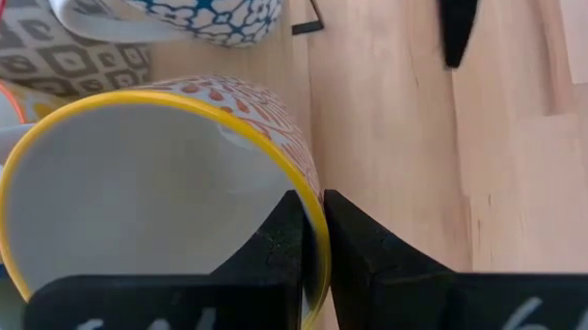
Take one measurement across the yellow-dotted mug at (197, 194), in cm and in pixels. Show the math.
Real size ~ 8.0 cm
Opposite edges: (3, 174), (321, 208)
Size in the image = sqrt((321 - 3)**2 + (208 - 174)**2) = 320 px
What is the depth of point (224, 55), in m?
0.231
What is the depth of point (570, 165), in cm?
28.3
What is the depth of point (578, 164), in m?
0.281
